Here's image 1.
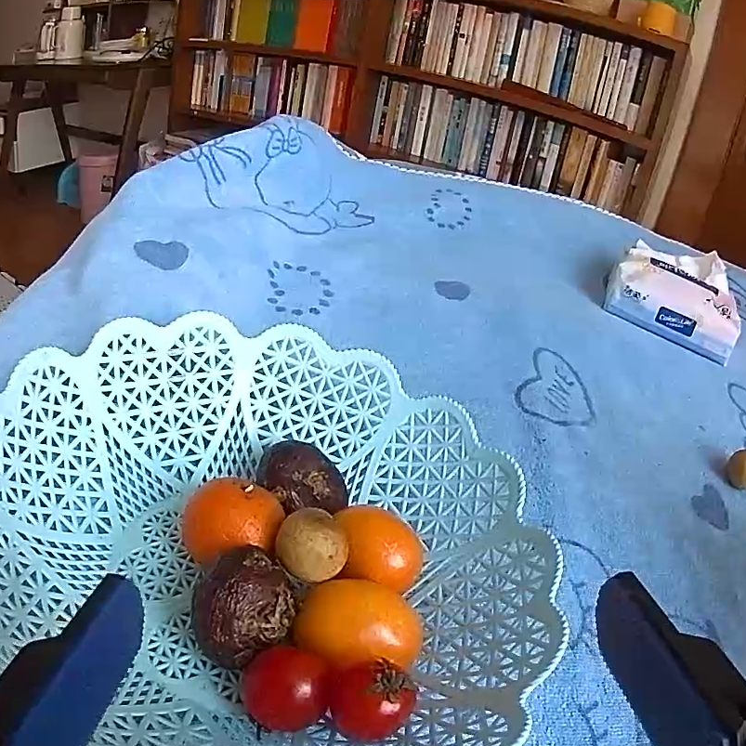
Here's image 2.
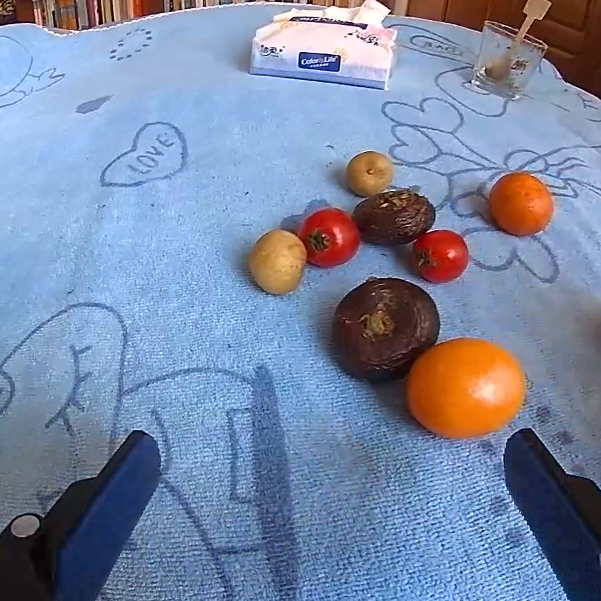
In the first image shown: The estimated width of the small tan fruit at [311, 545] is 2.4 cm.
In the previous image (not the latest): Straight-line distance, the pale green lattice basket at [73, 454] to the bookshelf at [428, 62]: 152.4 cm.
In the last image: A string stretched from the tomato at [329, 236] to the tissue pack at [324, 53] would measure 23.5 cm.
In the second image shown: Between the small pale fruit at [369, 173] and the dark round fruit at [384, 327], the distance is 10.8 cm.
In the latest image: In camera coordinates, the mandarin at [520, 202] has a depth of 21.7 cm.
